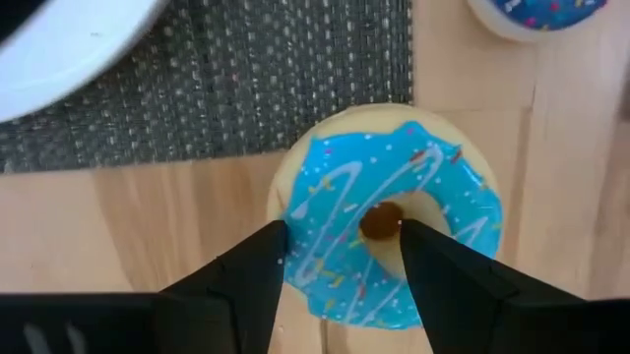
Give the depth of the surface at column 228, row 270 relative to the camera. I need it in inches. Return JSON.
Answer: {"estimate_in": 2.7}
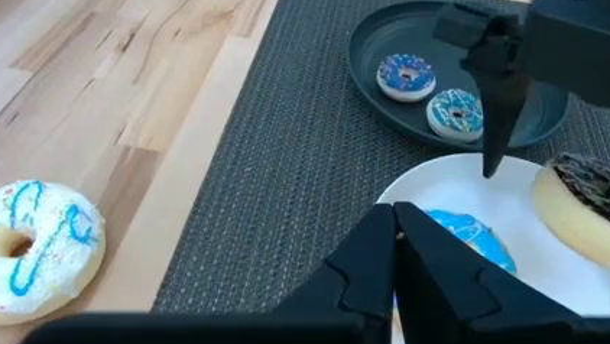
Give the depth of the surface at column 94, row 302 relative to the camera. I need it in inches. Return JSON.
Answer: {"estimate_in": 11.0}
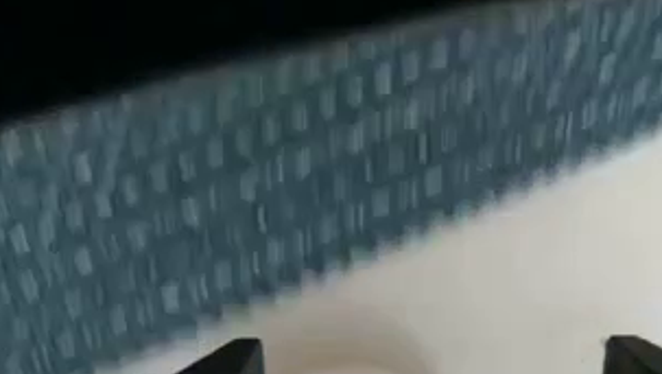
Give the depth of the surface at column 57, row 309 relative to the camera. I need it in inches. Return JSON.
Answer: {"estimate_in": 5.2}
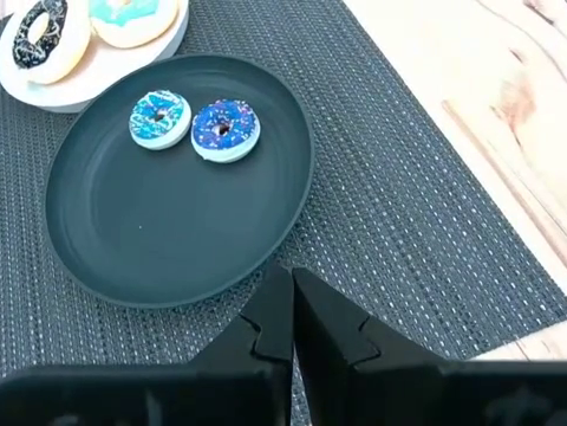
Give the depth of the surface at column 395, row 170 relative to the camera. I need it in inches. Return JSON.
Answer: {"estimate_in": 10.3}
